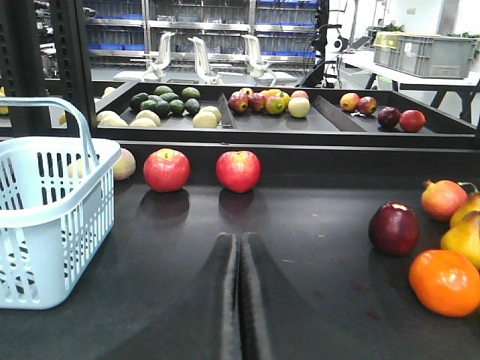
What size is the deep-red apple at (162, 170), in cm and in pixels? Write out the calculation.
Real size ≈ 9.7 cm
Endpoints: (143, 170), (190, 170)
Size in pixels = 190 − 143 = 47 px
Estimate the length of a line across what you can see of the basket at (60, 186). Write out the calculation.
Real size ≈ 25.6 cm
Endpoints: (60, 99), (60, 302)
Size in pixels = 302 − 99 = 203 px
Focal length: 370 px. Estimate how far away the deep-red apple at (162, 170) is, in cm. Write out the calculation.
Distance from the camera = focal length × real size ÷ size in pixels = 370 × 9.7 ÷ 47 = 76.4 cm
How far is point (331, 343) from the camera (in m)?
0.064
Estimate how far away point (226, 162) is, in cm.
79.6
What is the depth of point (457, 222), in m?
0.631
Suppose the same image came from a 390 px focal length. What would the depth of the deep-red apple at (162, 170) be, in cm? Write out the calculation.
Distance from the camera = focal length × real size ÷ size in pixels = 390 × 9.7 ÷ 47 = 80.5 cm
